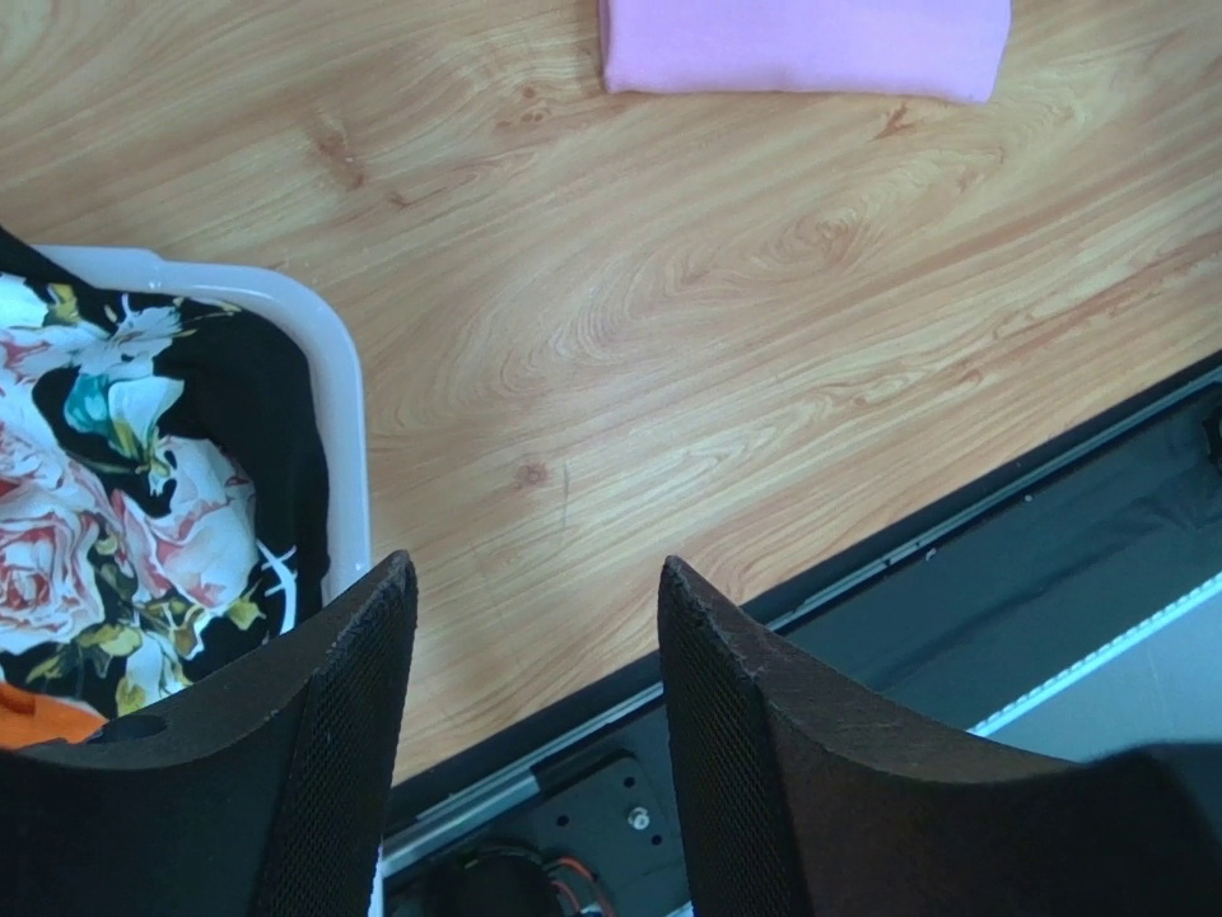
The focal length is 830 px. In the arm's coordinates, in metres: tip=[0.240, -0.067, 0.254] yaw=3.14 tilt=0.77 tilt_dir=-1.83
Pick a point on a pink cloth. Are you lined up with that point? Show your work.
Pink cloth: pixel (688, 46)
Where the gripper would land if lowered vertically: (412, 436)
Gap right in the image ≈ 0.121 m
Gap up in the image ≈ 0.174 m
Image right, in the arm's axes = (cos(yaw), sin(yaw)) = (cos(3.14), sin(3.14)) = (-1.000, 0.002)
Image up, in the arm's axes = (-sin(yaw), cos(yaw)) = (-0.002, -1.000)
Move = gap right · image right + gap up · image up = 0.121 · (-1.000, 0.002) + 0.174 · (-0.002, -1.000) = (-0.121, -0.174) m
New position = tip + move = (0.240, -0.067) + (-0.121, -0.174) = (0.119, -0.241) m
Length of the move = √((-0.121)² + (-0.174)²) = 0.212 m
Lined up (within 0.02 m)? 0.212 ≥ 0.02, so no
